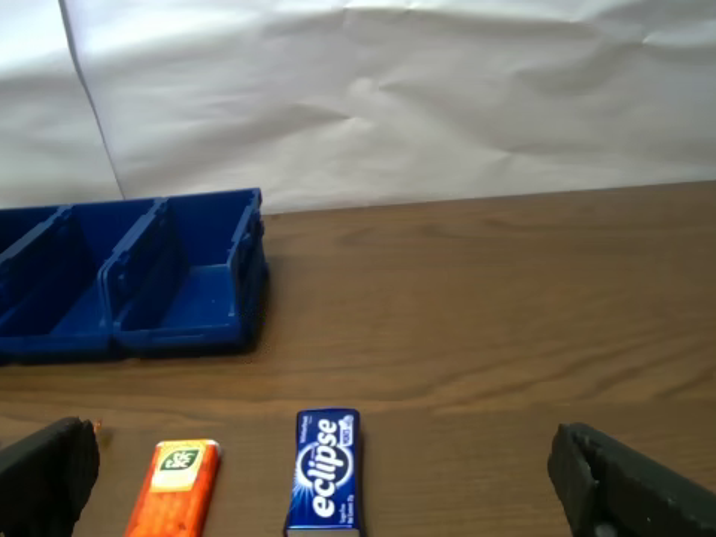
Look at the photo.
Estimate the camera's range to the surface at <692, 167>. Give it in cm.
62.0 centimetres.
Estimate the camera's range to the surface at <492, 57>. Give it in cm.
53.6 centimetres.
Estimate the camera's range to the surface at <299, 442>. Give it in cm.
27.8 centimetres.
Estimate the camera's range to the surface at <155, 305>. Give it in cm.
42.0 centimetres.
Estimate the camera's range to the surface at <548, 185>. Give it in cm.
61.9 centimetres.
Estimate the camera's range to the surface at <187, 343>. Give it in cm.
36.8 centimetres.
